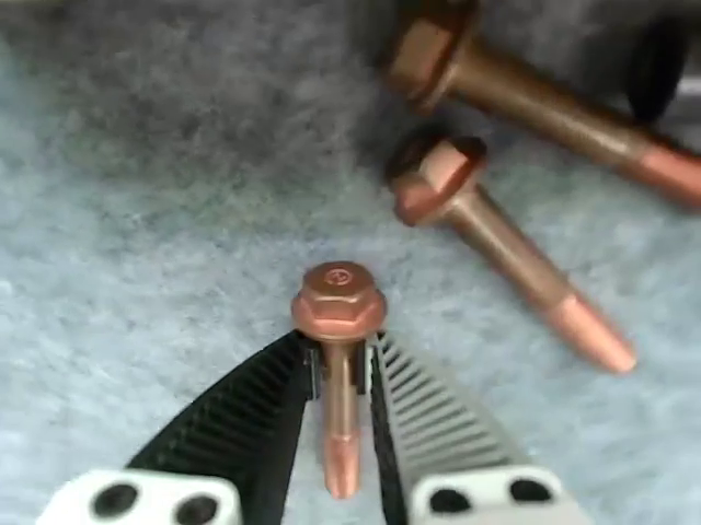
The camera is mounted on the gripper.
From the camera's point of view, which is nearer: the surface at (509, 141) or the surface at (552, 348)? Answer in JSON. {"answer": "surface at (509, 141)"}
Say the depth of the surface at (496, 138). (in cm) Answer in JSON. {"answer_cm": 9.1}
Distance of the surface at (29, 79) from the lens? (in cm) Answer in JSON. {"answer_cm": 9.1}
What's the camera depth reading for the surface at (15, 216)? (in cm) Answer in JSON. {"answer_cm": 10.5}
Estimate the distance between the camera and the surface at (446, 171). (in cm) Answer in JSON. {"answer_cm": 8.0}
